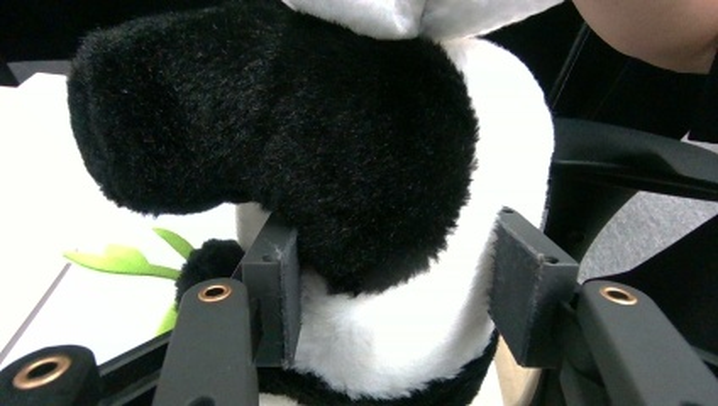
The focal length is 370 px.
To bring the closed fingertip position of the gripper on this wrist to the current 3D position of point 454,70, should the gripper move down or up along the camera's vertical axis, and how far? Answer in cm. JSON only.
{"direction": "up", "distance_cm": 3.7}

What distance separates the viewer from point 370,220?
0.277ft

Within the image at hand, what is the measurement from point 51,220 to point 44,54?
5.098 feet

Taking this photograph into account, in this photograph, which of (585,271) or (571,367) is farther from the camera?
(585,271)

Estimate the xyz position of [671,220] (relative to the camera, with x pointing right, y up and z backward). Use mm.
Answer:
(1163, -66, -1358)

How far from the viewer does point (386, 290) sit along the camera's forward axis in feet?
0.29

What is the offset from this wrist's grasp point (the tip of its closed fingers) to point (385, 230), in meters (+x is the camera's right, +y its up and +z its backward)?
(-0.004, 0.001, 0.029)

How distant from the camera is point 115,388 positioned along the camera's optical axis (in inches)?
2.32

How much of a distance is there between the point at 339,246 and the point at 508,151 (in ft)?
0.16

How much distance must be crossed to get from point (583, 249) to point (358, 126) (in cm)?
52.6

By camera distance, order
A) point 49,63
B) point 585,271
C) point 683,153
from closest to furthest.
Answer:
point 683,153, point 585,271, point 49,63

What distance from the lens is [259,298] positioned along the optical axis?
7.2 centimetres

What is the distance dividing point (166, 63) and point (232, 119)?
0.64 inches

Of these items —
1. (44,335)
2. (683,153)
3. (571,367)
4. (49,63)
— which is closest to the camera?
(571,367)

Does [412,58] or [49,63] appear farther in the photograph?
[49,63]

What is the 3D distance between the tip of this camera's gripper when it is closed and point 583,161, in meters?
0.35

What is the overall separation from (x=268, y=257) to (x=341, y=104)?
36 mm

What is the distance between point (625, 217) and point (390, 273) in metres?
1.59

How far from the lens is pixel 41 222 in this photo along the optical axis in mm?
254

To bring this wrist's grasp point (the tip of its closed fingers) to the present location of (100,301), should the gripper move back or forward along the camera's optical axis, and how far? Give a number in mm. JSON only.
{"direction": "forward", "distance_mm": 150}

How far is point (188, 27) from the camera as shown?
0.244 feet

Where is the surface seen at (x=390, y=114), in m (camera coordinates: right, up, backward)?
(0.007, 0.020, -0.082)

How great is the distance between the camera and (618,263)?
47.43 inches

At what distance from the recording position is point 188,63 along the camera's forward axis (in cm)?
7.5

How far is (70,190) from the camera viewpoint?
329 mm

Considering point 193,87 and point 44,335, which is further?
point 44,335

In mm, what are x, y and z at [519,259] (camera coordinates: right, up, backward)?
(34, -12, -79)
